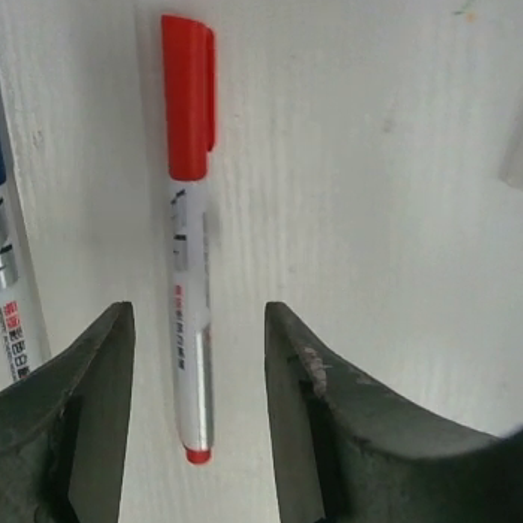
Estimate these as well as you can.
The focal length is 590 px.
depth to the pen at (186, 38) ... 0.141 m
the pen at (186, 38) sideways distance from gripper ... 0.002 m left
